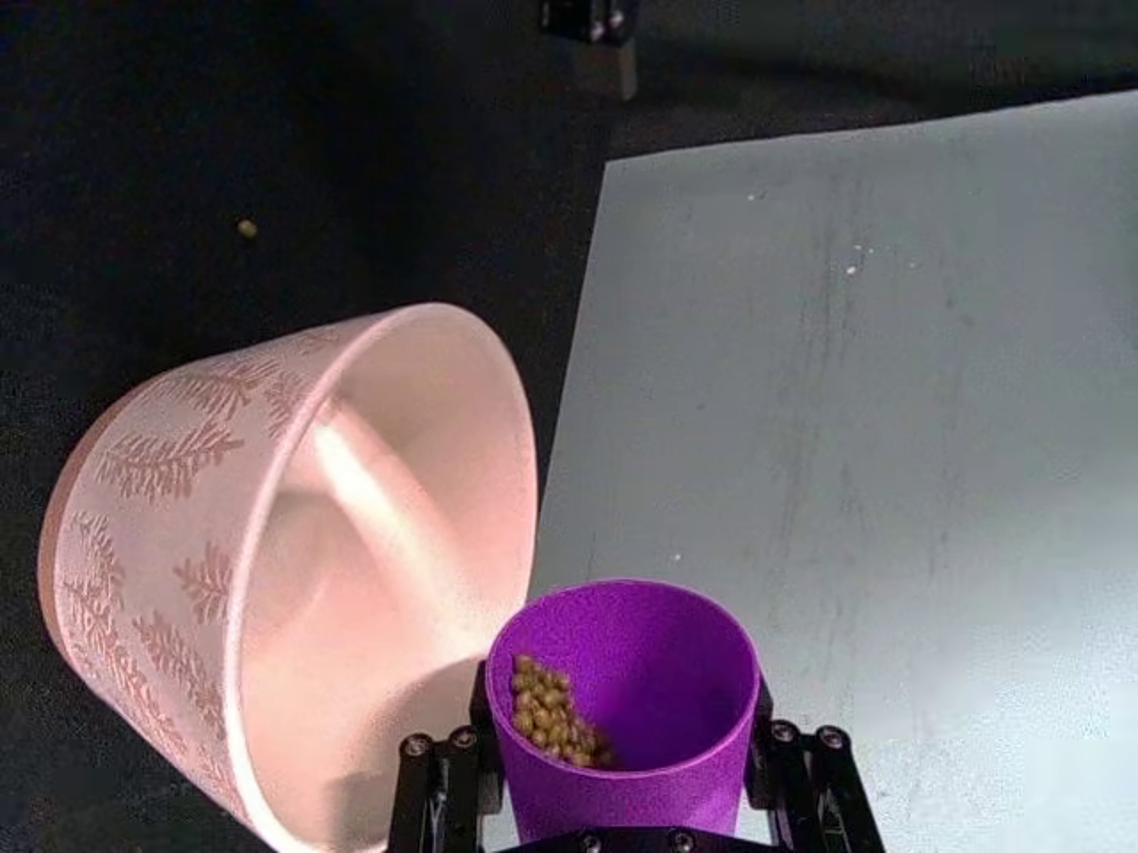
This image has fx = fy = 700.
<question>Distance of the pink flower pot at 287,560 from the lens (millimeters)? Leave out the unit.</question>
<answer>225</answer>
